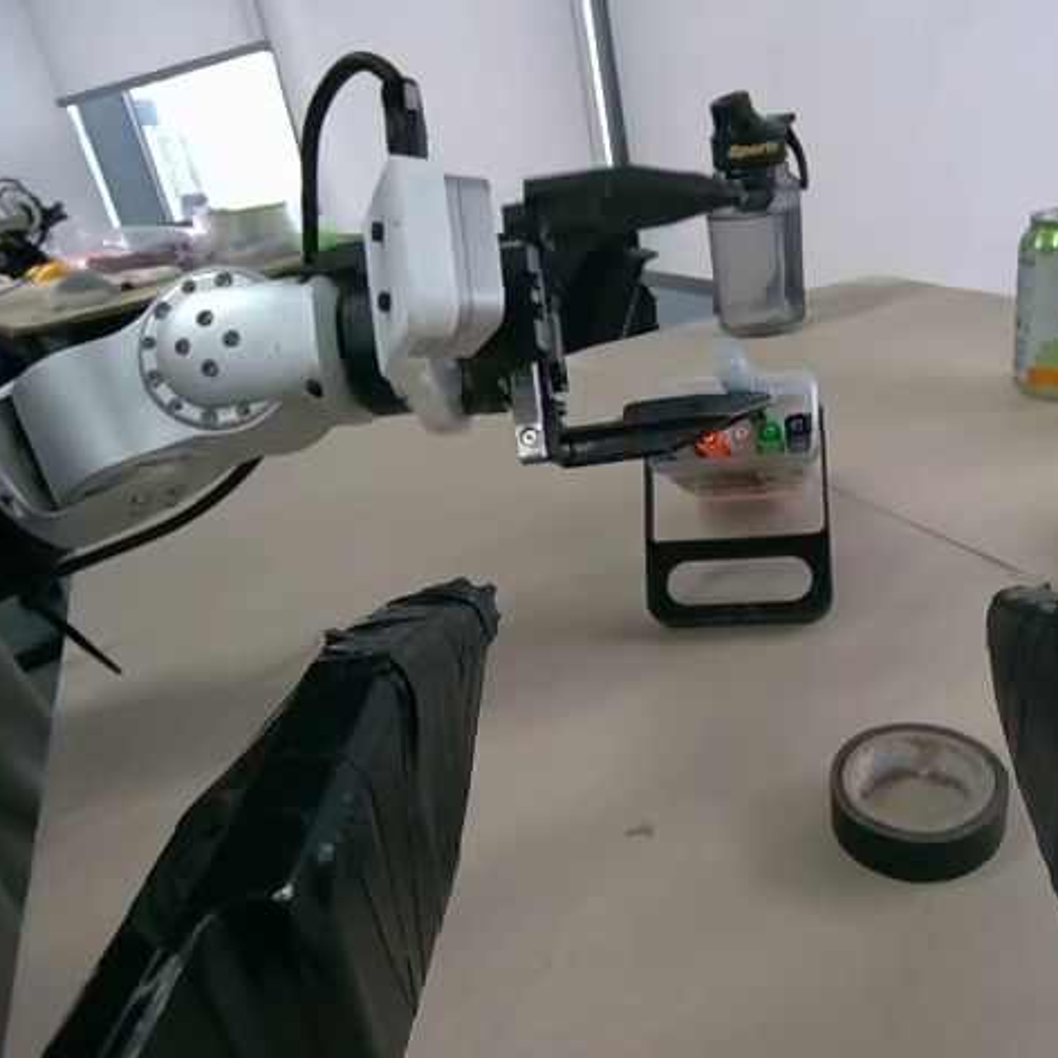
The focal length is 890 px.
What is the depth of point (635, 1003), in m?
0.226
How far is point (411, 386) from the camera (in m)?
0.281
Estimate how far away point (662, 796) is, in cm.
29.0
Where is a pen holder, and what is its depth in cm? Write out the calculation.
Position in the image: (752, 503)
Endpoints: (645, 504), (828, 497)
Apparent span = sqrt((828 - 645)**2 + (504 - 497)**2) = 183 px
Actual span ~ 7.9 cm
Distance from the camera = focal length * actual span / apparent span = 890 * 7.9 / 183 = 38.4 cm
